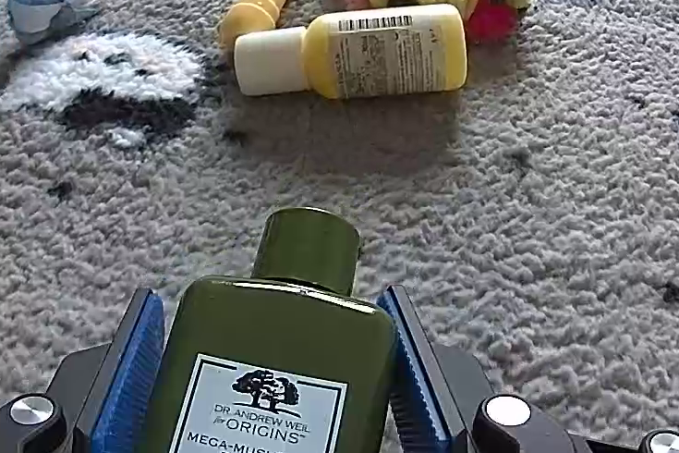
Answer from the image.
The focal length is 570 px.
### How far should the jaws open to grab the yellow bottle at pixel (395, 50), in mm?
Probably around 30 mm.

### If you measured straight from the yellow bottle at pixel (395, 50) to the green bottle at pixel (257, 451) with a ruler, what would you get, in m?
That's roughly 0.139 m.

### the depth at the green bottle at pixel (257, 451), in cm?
8.4 cm from the camera.

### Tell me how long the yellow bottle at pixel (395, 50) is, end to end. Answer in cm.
Looks like 8.1 cm.

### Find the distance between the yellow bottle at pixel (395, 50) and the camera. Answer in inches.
7.3 in, roughly.

